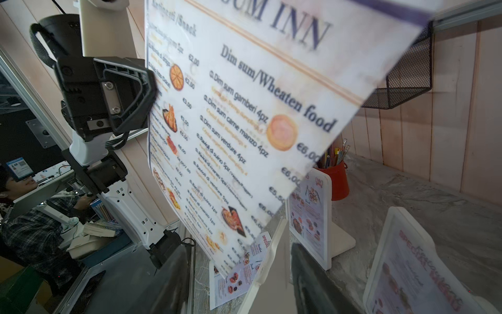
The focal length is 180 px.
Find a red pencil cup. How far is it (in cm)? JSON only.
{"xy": [335, 171], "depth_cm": 53.3}
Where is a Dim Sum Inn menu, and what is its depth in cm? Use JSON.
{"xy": [269, 71], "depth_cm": 7.5}
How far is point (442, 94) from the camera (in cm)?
41.9
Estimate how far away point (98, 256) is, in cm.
82.6
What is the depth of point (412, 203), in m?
0.451
